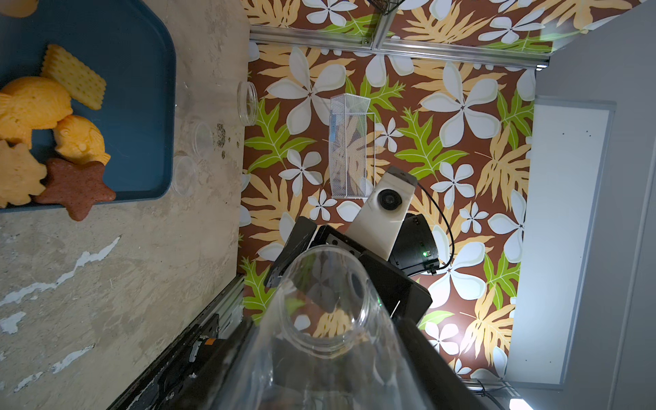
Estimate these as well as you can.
- How far forward is the tray seen at (141, 106), measured from the fingertips along where the gripper points, in cm? Tell me briefly.
- About 25.1 cm.
- Moving forward 30 cm along where it's aimed, does the hand stay short of the brown star seen at (74, 185)?
- No
- Which direction, left or right, aligns the end effector with the tray seen at (141, 106)? Tell me briefly.
- Pretty sure it's left.
- Does the brown star seen at (74, 185) lie on the left-hand or right-hand side of the gripper? Tell me briefly.
- The answer is left.
